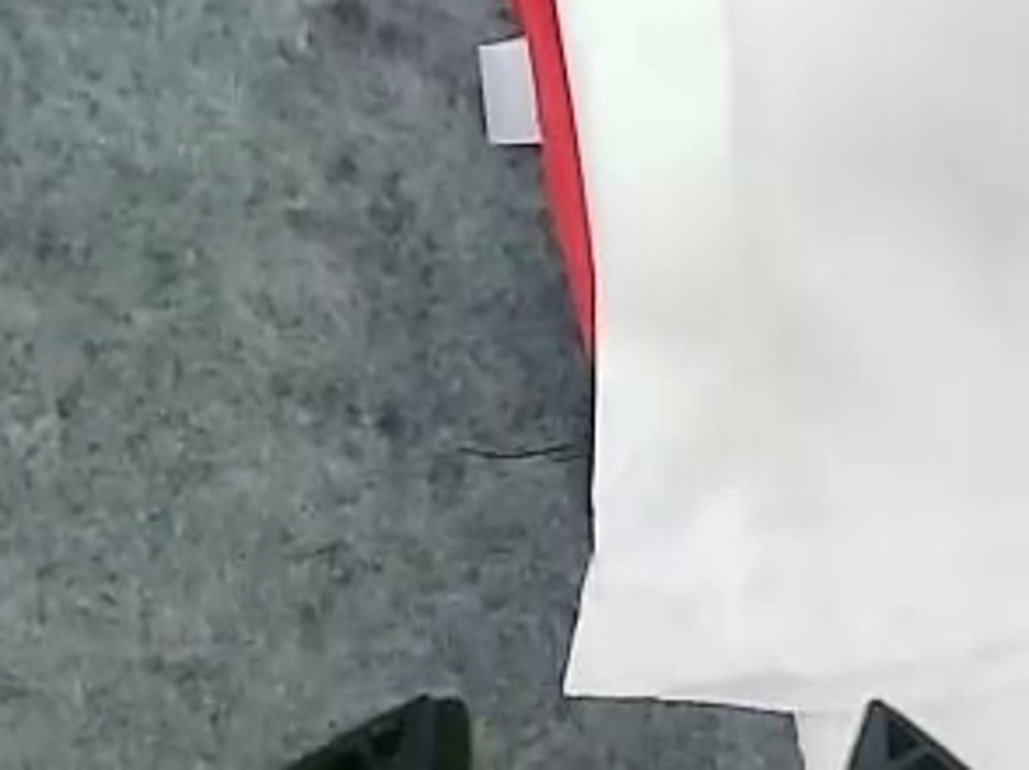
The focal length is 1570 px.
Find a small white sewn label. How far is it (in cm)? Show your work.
Pixel: (495, 57)
Opposite edges: (501, 44), (515, 145)
Span in pixels = √((515 - 501)² + (145 - 44)²) = 102 px
Real span ≈ 1.5 cm
Depth = focal length × real span / span in pixels = 1570 × 1.5 / 102 = 23.1 cm
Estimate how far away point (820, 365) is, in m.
0.180
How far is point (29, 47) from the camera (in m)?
0.232
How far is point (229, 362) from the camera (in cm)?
24.4
